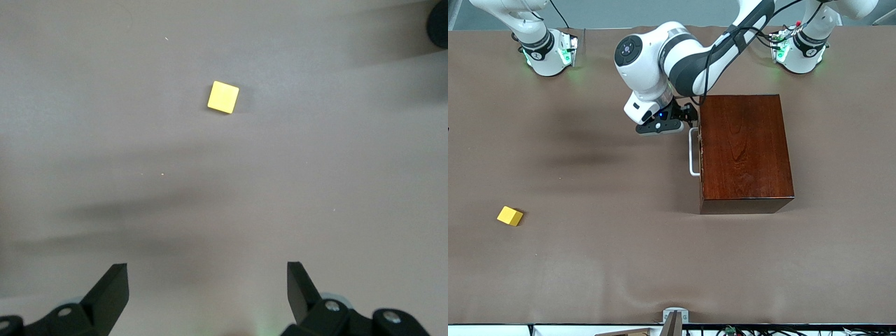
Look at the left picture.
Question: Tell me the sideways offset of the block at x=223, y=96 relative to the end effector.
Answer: It comes to 0.9 cm right.

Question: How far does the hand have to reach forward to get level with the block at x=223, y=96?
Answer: About 36.9 cm.

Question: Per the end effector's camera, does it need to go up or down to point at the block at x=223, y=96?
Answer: Up, toward the block at x=223, y=96.

